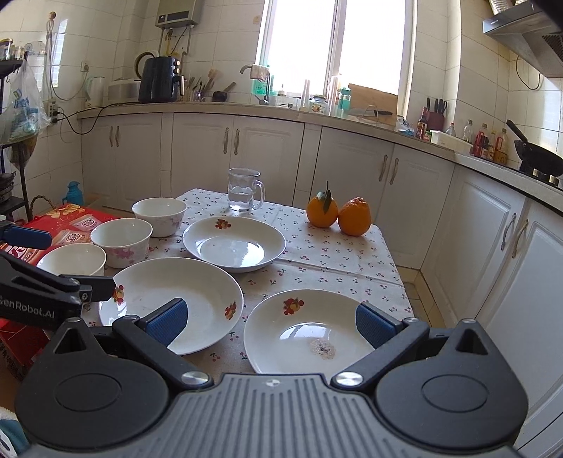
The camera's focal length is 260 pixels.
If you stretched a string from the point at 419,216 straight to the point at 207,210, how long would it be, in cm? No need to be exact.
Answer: 117 cm.
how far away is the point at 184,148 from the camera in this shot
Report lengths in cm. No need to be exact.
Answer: 137 cm.
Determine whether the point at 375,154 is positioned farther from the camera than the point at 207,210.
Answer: Yes.
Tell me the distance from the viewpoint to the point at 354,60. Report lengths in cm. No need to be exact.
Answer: 146 cm.
